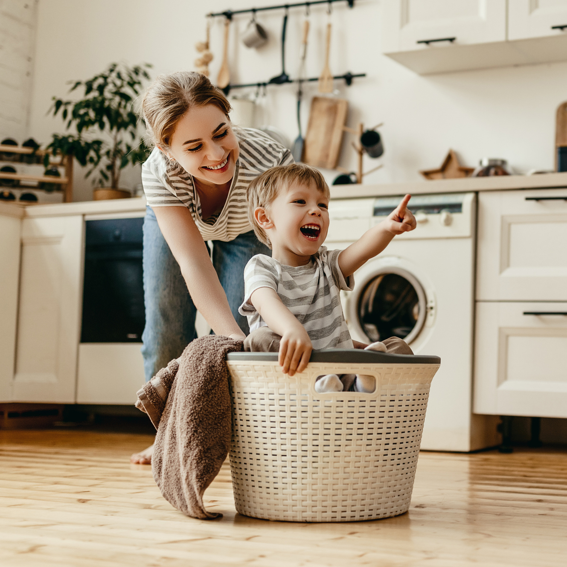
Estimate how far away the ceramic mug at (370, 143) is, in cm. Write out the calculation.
Opposite edges: (372, 129), (372, 157)
True span ≈ 10.5 cm
Apparent span = 157 - 129 = 28 px
Focal length ≈ 710 px
Distance from the camera = focal length · true span / apparent span = 710 · 10.5 / 28 = 266.2 cm
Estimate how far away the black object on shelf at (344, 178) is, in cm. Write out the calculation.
Opposite edges: (332, 182), (356, 180)
True span ≈ 8.9 cm
Apparent span = √((356 - 332)² + (182 - 180)²) = 24 px
Distance from the camera = focal length · true span / apparent span = 710 · 8.9 / 24 = 263.3 cm
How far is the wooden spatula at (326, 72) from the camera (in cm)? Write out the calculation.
Opposite edges: (328, 23), (327, 93)
True span ≈ 28.0 cm
Apparent span = √((328 - 327)² + (93 - 23)²) = 70 px
Distance from the camera = focal length · true span / apparent span = 710 · 28.0 / 70 = 284.0 cm
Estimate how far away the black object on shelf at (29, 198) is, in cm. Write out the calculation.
Opposite edges: (19, 197), (38, 199)
True span ≈ 7.7 cm
Apparent span = √((38 - 19)² + (199 - 197)²) = 19 px
Distance from the camera = focal length · true span / apparent span = 710 · 7.7 / 19 = 287.7 cm
